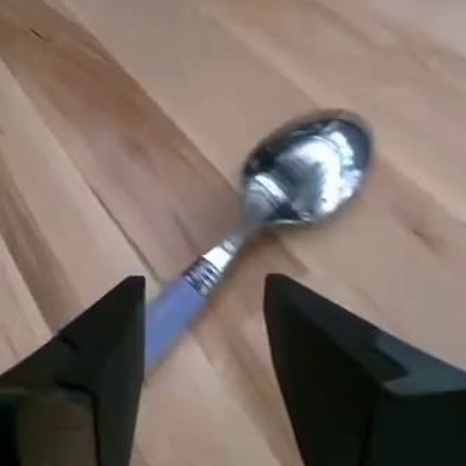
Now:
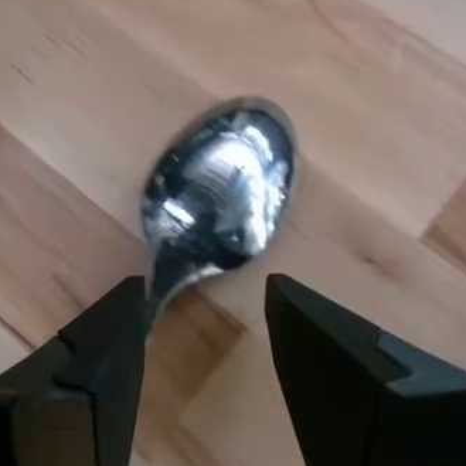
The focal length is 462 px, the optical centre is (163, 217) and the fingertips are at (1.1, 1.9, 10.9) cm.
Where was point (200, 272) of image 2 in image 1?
[277, 217]
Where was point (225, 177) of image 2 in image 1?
[308, 166]
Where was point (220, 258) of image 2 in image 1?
[293, 217]
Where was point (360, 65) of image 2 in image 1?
[440, 91]
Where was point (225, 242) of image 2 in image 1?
[299, 209]
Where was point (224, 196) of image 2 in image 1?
[304, 178]
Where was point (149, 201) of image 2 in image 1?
[244, 174]
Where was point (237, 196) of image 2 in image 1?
[313, 181]
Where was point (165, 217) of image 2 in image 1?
[255, 184]
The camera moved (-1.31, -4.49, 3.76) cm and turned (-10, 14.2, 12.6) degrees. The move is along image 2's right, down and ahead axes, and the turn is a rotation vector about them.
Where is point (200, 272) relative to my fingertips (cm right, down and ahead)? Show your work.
Match in image 1: (277, 217)
Lens distortion: small
Corrected for the turn = (277, 217) rotated by (10, -14.2, -12.6) degrees = (150, 125)
Parallax in y = 125 - 272 = -147 px
Pixels from centre = 125 - 217 = -92 px
Depth = (focal length * move down - pixels from centre * move ahead) / parallax = (462 * (-4.49) - (-92) * 3.76) / (-147) = (-2074.38 - (-345.92)) / (-147) = -1728.46 / (-147) = 11.8 cm
Right of the camera = (x - centre x) * depth / focal length = (200 - 163) * 11.8 / 462 = 0.9 cm
Down from the camera = (y - centre y) * depth / focal length = (272 - 217) * 11.8 / 462 = 1.4 cm
From the fingertips = (right, down, depth) - fingertips = (0.9, 1.4, 11.8) - (1.1, 1.9, 10.9) = (-0.2, -0.5, 0.9) cm
Would closing now pinch that exact spot? maybe
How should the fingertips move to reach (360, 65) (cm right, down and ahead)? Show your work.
Match in image 1: (440, 91)
Lens distortion: small
Corrected for the turn = (440, 91) rotated by (10, -14.2, -12.6) degrees = (276, -27)
Parallax in y = -27 - 65 = -92 px
Pixels from centre = -27 - 217 = -244 px
Depth = (focal length * move down - pixels from centre * move ahead) / parallax = (462 * (-4.49) - (-244) * 3.76) / (-92) = (-2074.38 - (-917.44)) / (-92) = -1156.94 / (-92) = 12.6 cm
Right of the camera = (x - centre x) * depth / focal length = (360 - 163) * 12.6 / 462 = 5.4 cm
Down from the camera = (y - centre y) * depth / focal length = (65 - 217) * 12.6 / 462 = -4.1 cm
From the fingertips = (right, down, depth) - fingertips = (5.4, -4.1, 12.6) - (1.1, 1.9, 10.9) = (4.3, -6.0, 1.7) cm
Would closing now pinch that exact spot? no
